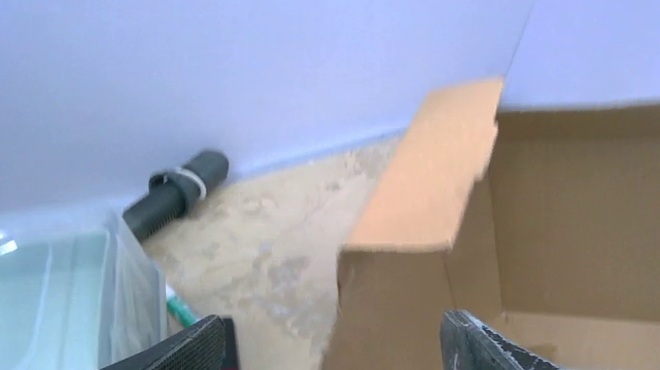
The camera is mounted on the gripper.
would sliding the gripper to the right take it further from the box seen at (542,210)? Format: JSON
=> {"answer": false}
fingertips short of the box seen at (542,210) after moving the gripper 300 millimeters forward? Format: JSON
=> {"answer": false}
